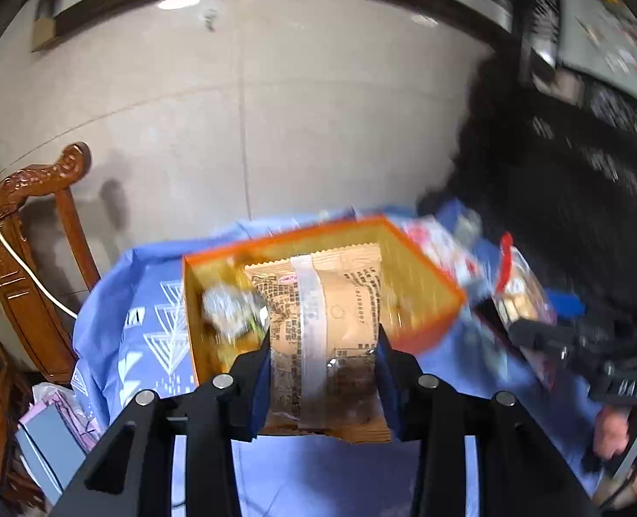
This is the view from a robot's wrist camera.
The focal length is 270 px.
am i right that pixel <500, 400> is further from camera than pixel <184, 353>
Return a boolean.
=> False
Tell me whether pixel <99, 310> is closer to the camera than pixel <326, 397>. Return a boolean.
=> False
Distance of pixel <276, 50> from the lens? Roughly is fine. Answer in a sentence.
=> Relative to the camera, pixel <276, 50> sits at a depth of 358 mm.
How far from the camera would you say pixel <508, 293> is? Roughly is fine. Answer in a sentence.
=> The distance from the camera to pixel <508, 293> comes out to 133 mm.
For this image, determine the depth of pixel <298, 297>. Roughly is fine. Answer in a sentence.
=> From the lens, pixel <298, 297> is about 107 mm away.
